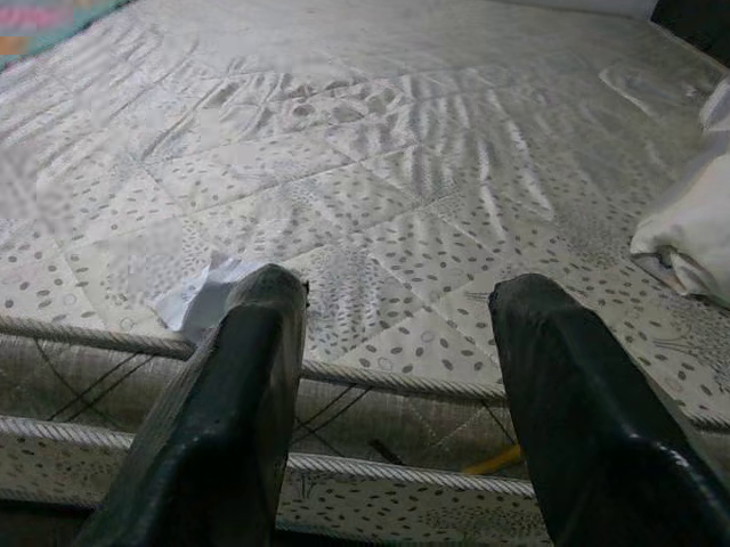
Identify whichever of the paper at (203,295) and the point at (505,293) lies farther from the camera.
The paper at (203,295)
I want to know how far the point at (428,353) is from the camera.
32.5 centimetres
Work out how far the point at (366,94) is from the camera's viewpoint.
66.2 centimetres
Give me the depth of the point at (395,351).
32.3 centimetres
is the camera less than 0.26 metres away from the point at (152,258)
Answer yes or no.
No
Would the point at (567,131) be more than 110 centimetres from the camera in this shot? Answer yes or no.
No
